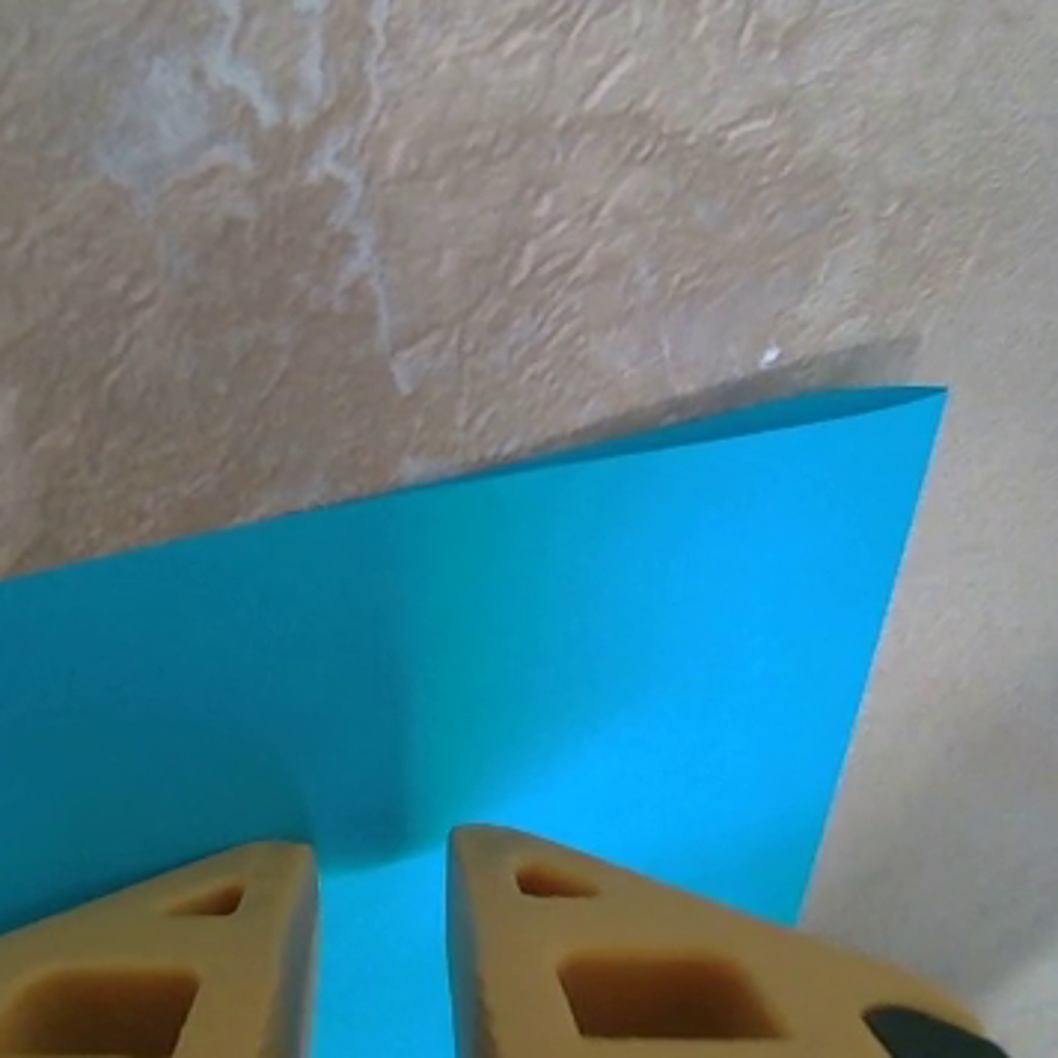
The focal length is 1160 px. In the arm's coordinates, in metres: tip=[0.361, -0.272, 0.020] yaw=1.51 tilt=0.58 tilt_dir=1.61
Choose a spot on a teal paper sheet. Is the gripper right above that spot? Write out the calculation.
Teal paper sheet: pixel (598, 649)
Spot straight below the gripper: (368, 877)
Error right in the picture ≈ 0.021 m
Error up in the picture ≈ 0.015 m
Picture right, in the arm's axes = (cos(yaw), sin(yaw)) = (cos(1.51), sin(1.51)) = (0.061, 0.998)
Picture up, in the arm's axes = (-sin(yaw), cos(yaw)) = (-0.998, 0.061)
Move = error right * picture right + error up * picture up = 0.021 * (0.061, 0.998) + 0.015 * (-0.998, 0.061) = (-0.014, 0.022) m
Goal = tip + move = (0.361, -0.272) + (-0.014, 0.022) = (0.347, -0.250) m
Length of the move = sqrt((-0.014)^2 + 0.022^2) = 0.026 m
Lined up (within 0.02 m)? 0.026 >= 0.02, so no
